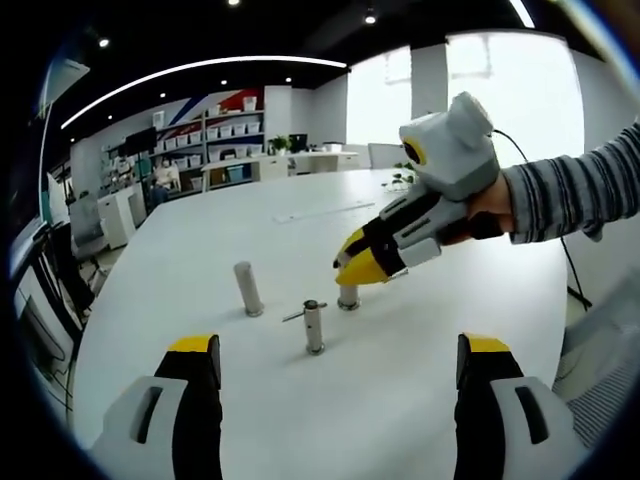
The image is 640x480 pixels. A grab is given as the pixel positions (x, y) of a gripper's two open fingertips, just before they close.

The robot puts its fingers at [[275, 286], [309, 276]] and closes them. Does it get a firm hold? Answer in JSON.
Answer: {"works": false, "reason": "misses"}

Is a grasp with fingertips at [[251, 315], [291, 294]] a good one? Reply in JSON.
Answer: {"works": false, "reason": "misses"}

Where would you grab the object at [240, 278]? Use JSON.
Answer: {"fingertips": [[231, 293], [265, 284]]}

